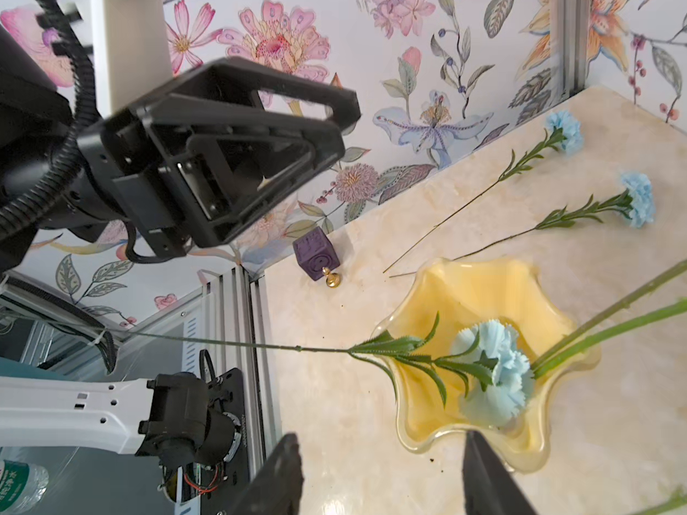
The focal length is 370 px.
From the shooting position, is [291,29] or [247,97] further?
[291,29]

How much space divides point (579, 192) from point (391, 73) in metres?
0.343

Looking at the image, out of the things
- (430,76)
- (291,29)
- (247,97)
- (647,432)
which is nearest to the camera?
(247,97)

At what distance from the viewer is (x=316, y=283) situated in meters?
0.665

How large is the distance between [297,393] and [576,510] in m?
0.368

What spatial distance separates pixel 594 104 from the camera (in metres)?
0.589

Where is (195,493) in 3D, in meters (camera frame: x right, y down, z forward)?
(-0.203, 0.306, 0.546)

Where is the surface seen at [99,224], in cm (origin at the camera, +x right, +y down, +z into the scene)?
(-13.9, -1.8, 22.8)

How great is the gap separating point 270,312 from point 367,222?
0.761ft

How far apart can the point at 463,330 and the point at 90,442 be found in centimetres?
39.8

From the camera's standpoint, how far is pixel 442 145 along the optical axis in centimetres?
69.8

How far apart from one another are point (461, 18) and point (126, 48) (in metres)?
0.550

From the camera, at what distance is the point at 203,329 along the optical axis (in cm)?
72.7

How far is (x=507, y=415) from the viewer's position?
26.7cm

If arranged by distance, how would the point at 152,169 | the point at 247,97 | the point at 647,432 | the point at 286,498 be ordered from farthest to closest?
1. the point at 647,432
2. the point at 247,97
3. the point at 152,169
4. the point at 286,498

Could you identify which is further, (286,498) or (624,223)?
(624,223)

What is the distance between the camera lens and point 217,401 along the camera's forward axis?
59.7cm

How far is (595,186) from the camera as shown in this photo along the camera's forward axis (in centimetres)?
51.0

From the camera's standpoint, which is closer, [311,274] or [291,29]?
[291,29]

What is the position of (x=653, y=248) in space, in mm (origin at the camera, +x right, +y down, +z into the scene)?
(393, -11, 428)

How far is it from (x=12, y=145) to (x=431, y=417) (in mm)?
277

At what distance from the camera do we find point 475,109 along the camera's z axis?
0.664 m

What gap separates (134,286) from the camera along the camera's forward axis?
759 millimetres
